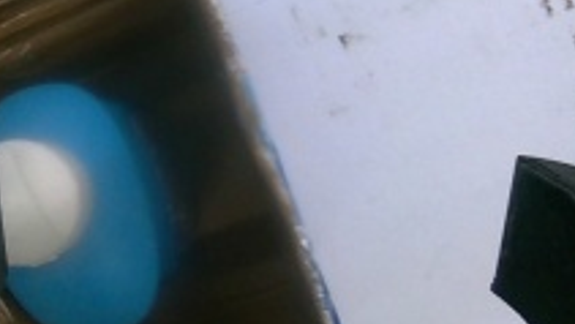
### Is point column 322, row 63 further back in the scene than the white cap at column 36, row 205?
yes

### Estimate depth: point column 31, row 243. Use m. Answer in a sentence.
Along the camera's viewing axis, point column 31, row 243 is 0.140 meters out.

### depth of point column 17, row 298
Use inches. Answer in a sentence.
From where the picture was taken, point column 17, row 298 is about 7.0 inches away.

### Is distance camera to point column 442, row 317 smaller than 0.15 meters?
no

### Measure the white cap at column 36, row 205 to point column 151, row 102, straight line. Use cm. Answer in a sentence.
The real-world distance between the white cap at column 36, row 205 and point column 151, row 102 is approximately 20.1 centimeters.

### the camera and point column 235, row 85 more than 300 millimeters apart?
no

